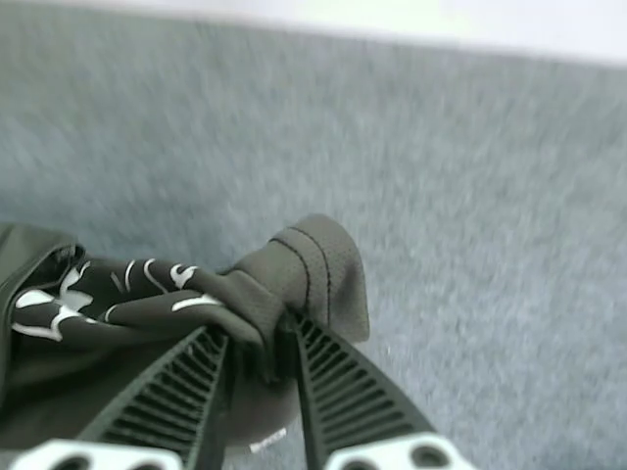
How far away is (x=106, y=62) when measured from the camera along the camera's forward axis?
18.36 inches

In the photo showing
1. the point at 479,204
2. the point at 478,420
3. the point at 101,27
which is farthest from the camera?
the point at 101,27

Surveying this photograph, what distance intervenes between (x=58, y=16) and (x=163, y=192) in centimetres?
28.4

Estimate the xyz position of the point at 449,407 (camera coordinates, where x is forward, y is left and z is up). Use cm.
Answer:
(31.1, -9.0, -12.1)

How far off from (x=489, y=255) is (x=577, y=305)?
72mm

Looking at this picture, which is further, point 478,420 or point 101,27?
point 101,27

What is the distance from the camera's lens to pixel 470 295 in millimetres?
342

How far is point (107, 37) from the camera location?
0.481 m

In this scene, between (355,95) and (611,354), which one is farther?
(355,95)

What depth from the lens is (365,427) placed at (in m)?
0.084

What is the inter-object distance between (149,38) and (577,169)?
0.444 metres

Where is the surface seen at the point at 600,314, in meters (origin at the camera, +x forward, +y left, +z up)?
(0.330, -0.208, -0.059)

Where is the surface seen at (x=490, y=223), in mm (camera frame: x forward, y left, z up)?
(364, -140, 9)

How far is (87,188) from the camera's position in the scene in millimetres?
403

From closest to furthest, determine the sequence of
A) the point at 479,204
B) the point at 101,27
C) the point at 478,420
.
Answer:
the point at 478,420 → the point at 479,204 → the point at 101,27

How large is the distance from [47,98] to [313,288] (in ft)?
1.468

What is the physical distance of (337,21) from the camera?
0.465 metres

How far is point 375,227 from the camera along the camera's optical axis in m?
0.370

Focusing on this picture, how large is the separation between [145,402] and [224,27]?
18.51 inches

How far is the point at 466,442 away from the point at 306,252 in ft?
0.783

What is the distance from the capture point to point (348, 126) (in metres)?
0.414

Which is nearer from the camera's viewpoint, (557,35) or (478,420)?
(478,420)

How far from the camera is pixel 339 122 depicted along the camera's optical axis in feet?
1.368
